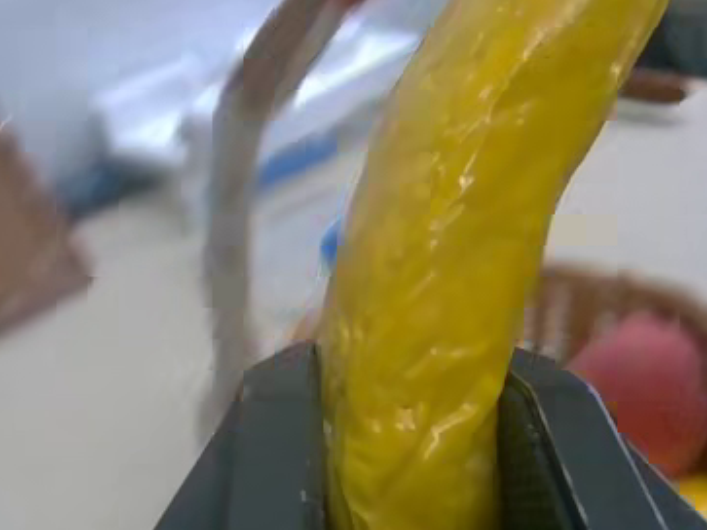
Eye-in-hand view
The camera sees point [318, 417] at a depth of 7.0 centimetres.
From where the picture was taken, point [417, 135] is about 7.9 centimetres away.
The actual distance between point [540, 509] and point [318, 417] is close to 2.1 centimetres.
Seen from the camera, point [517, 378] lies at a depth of 7.6 centimetres.
